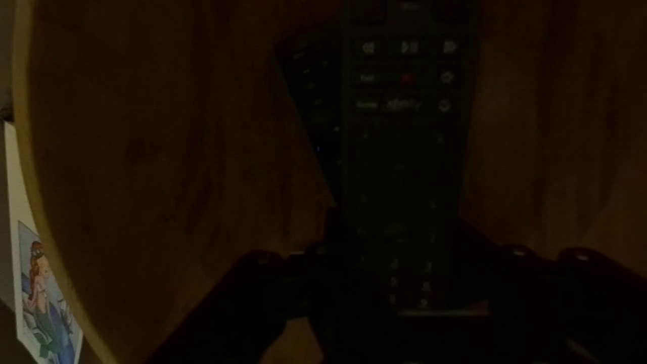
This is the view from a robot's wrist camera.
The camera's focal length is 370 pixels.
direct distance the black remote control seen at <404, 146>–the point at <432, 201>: 0.024 m.
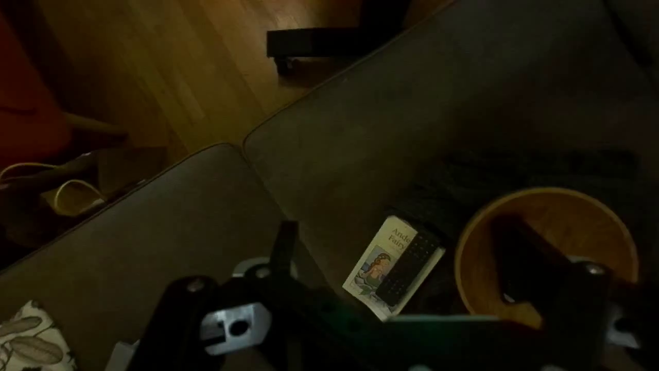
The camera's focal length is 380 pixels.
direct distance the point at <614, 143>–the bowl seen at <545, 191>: 0.253 m.
